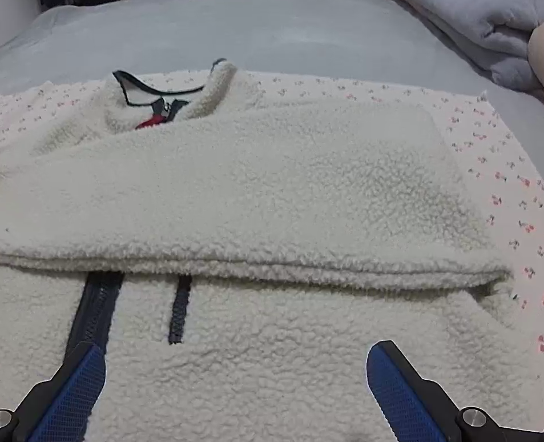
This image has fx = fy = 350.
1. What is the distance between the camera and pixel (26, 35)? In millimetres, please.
It's roughly 919 mm from the lens.
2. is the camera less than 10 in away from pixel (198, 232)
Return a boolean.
true
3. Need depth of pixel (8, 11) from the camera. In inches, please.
About 53.4 in from the camera.
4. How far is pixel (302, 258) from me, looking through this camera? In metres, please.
Maybe 0.211 m.
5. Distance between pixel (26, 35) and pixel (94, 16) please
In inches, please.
That's roughly 10.8 in.
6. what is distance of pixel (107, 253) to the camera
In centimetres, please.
21.4 cm from the camera.
